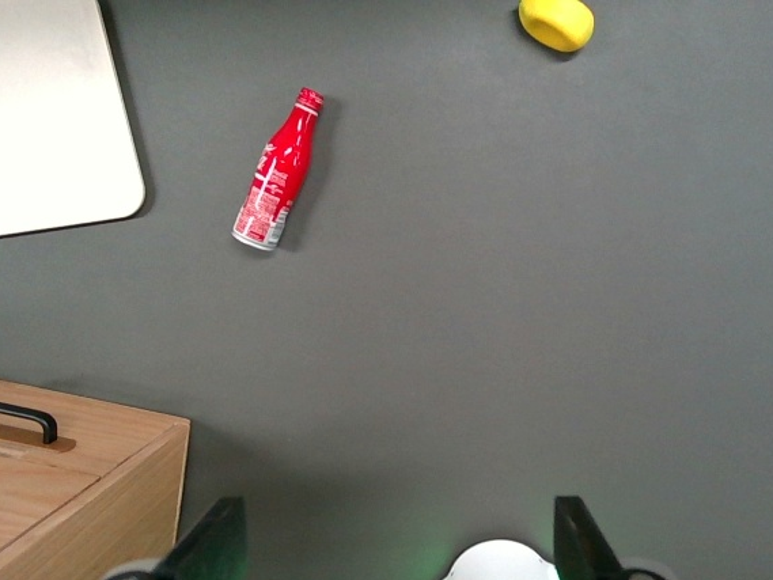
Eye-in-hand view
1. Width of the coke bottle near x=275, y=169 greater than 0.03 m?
Yep.
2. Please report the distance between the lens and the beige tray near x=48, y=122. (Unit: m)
0.624 m.
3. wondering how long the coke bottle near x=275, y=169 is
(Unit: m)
0.190 m.
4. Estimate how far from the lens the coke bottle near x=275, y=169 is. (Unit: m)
0.589 m.
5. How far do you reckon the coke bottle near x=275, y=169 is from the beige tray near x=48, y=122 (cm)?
29.5 cm.
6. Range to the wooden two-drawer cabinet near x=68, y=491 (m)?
0.507 m.
